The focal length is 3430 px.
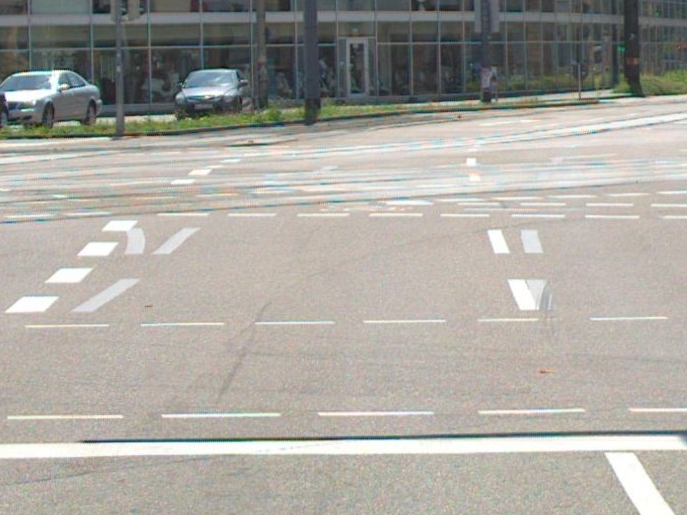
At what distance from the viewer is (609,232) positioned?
3064 cm

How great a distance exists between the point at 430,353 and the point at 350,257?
342 inches

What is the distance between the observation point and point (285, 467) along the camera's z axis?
13.5 m

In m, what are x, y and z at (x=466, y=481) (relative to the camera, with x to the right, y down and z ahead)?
(0.47, 0.84, 12.98)

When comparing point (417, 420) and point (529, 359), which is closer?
point (417, 420)

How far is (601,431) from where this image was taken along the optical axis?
48.8 ft

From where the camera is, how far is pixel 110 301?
2334 cm

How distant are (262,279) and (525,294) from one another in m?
2.61

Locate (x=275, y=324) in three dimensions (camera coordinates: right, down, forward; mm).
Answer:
(-421, 411, 21245)

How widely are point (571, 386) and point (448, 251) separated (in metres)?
11.4

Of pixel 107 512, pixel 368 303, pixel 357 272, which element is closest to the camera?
pixel 107 512

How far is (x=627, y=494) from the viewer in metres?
12.5

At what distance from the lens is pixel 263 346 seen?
19.5 meters

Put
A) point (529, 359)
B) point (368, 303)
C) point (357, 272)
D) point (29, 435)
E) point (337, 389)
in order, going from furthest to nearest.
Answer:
1. point (357, 272)
2. point (368, 303)
3. point (529, 359)
4. point (337, 389)
5. point (29, 435)

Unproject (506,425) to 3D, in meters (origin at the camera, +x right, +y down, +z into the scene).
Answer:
(0.71, 0.73, 15.07)

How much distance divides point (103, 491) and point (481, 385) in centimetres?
449

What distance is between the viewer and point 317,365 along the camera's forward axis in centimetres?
1827

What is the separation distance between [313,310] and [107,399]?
6.31 m

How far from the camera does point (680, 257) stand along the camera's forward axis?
2759 cm

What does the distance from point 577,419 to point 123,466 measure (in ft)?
8.91

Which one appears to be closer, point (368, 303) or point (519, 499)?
point (519, 499)

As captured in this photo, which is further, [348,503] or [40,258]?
[40,258]

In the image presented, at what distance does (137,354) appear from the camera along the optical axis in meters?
18.9
